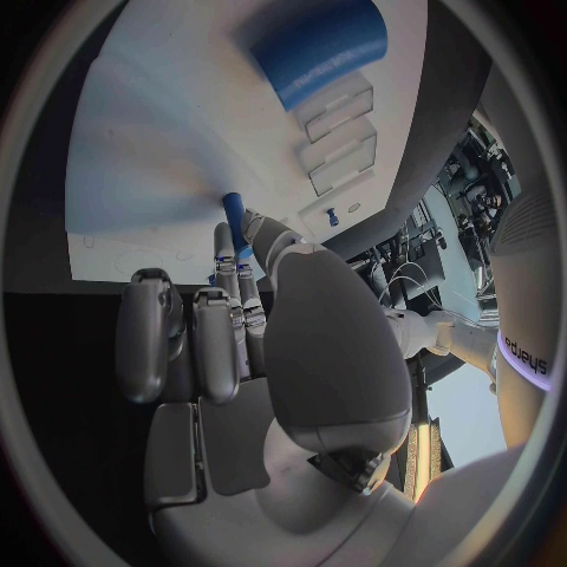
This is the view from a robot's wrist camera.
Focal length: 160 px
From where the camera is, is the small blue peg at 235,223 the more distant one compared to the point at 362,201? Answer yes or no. no
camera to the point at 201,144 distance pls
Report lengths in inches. roughly 3.3 inches
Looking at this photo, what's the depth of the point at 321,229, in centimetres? roughly 27.4 centimetres
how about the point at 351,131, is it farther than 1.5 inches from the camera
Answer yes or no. yes
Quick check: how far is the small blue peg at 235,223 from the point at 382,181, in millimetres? roughly 224 millimetres
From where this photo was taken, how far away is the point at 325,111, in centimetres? roughly 8.0 centimetres
